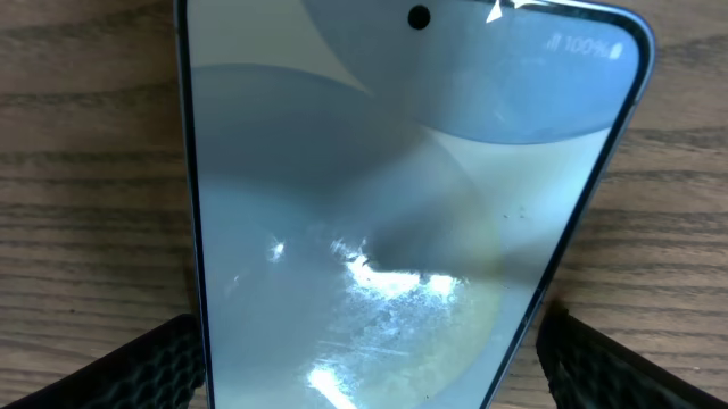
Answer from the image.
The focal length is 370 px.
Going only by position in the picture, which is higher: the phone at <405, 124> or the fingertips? The phone at <405, 124>.
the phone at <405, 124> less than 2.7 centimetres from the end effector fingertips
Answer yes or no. No.
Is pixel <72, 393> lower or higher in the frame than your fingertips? Lower.
